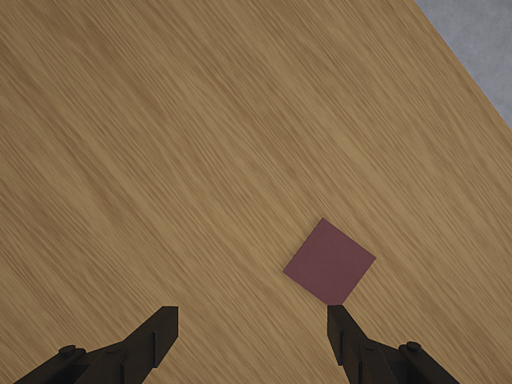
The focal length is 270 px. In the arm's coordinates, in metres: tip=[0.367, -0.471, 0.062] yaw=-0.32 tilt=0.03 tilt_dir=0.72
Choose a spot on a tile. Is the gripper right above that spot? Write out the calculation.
Tile: pixel (329, 264)
Spot straight below the gripper: (260, 272)
Gap right in the picture ≈ 0.055 m
Gap up in the picture ≈ 0.008 m
Picture right, in the arm's axes = (cos(yaw), sin(yaw)) = (cos(-0.32), sin(-0.32)) = (0.949, -0.315)
Picture up, in the arm's axes = (-sin(yaw), cos(yaw)) = (0.315, 0.949)
Move = gap right * picture right + gap up * picture up = 0.055 * (0.949, -0.315) + 0.008 * (0.315, 0.949) = (0.055, -0.010) m
New position = tip + move = (0.367, -0.471) + (0.055, -0.010) = (0.422, -0.481) m
Length of the move = sqrt(0.055^2 + (-0.010)^2) = 0.056 m
Lined up (within 0.02 m)? 0.056 >= 0.02, so no
